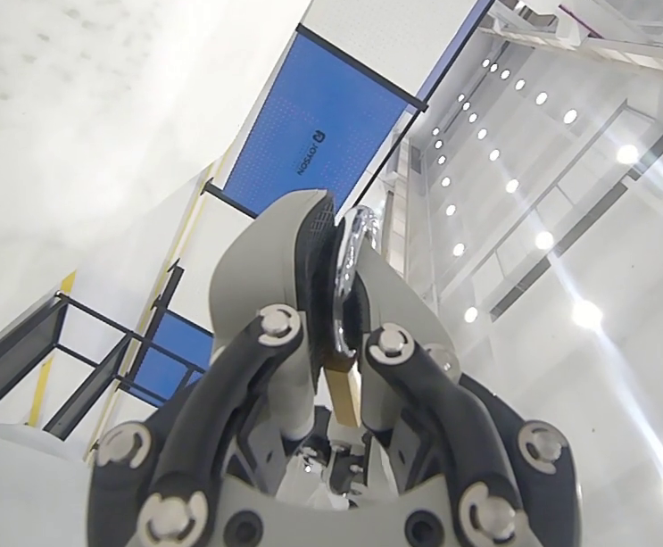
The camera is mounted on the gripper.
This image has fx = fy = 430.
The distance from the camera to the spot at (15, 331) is 1.92 m.
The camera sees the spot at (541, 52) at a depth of 9.41 m.
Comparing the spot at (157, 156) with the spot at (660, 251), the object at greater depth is the spot at (660, 251).
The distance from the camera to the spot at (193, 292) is 4.71 m.
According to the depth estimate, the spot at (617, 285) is 7.74 m from the camera.
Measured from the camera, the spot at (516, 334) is 8.42 m away.
